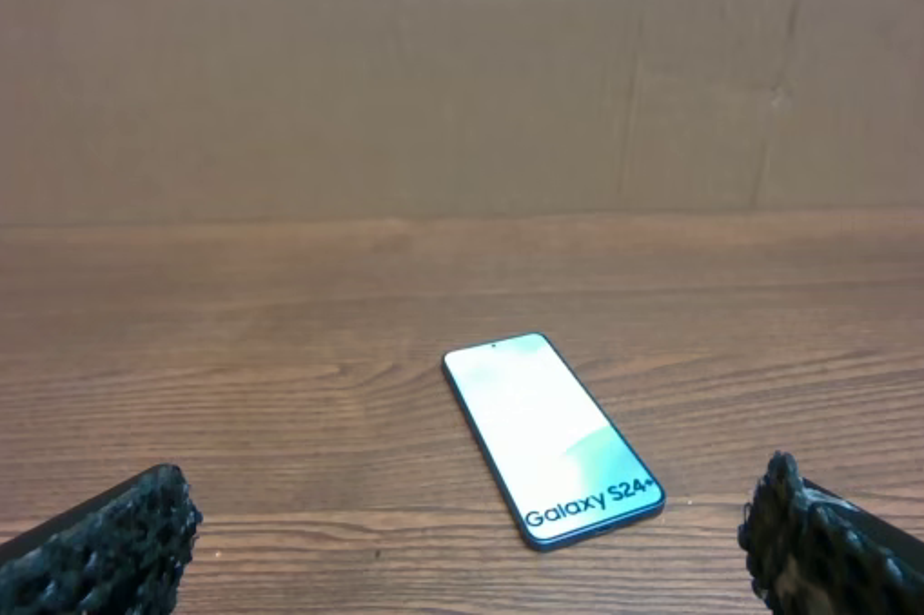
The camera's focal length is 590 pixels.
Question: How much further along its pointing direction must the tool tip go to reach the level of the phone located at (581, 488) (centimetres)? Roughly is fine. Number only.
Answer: 15

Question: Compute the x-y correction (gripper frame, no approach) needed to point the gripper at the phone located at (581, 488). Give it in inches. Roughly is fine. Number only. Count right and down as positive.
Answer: (+2, +6)

